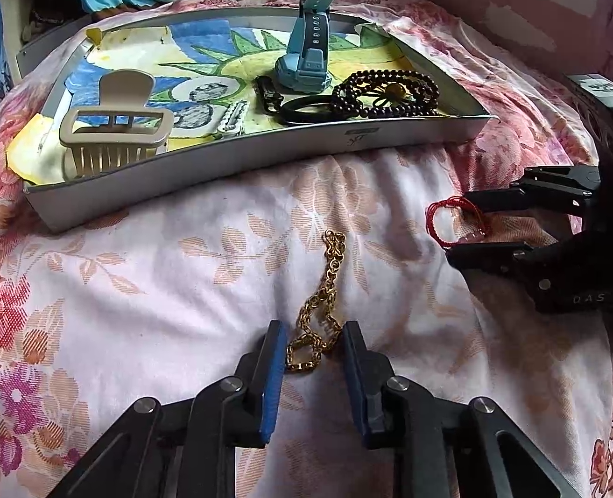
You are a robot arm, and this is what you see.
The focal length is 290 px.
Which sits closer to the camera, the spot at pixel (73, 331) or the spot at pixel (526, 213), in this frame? The spot at pixel (73, 331)
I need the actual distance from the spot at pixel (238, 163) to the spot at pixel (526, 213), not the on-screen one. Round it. Around 7 inches
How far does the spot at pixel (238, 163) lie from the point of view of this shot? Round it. Around 5 inches
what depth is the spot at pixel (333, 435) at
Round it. Around 3 inches
